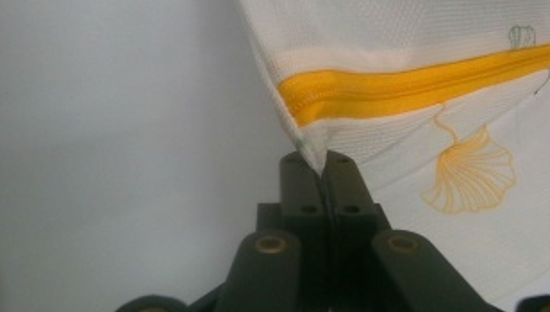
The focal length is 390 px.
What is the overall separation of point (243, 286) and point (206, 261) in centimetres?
8.1

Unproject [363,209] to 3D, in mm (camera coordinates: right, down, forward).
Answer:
(19, 11, 83)

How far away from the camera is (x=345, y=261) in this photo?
79 mm

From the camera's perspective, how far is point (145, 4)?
158mm

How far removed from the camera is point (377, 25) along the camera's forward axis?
0.18m

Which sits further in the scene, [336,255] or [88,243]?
[88,243]

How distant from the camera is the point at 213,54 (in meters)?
0.16

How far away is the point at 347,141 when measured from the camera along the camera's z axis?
16.1 centimetres

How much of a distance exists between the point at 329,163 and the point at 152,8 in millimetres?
102

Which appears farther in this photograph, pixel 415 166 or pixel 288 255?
pixel 415 166

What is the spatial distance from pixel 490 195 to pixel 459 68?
0.216 feet

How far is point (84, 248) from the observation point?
12.7cm

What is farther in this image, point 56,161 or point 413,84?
point 413,84

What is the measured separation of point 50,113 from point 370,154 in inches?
4.93

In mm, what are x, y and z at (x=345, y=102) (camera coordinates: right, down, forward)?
(29, -22, 161)

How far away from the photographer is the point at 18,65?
0.449ft

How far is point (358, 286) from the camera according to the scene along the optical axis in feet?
0.26

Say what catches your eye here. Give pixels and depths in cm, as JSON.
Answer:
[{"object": "bag", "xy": [470, 61], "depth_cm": 20.4}, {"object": "orange zipper", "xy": [452, 79], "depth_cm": 19.4}]
